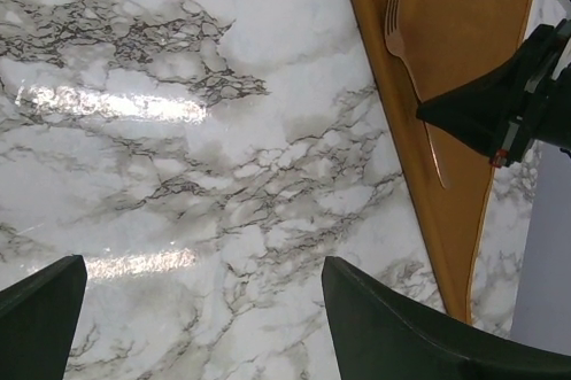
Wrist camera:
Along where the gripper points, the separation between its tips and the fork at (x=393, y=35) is 30.3 centimetres.
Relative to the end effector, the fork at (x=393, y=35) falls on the right.
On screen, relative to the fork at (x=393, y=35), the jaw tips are lower.
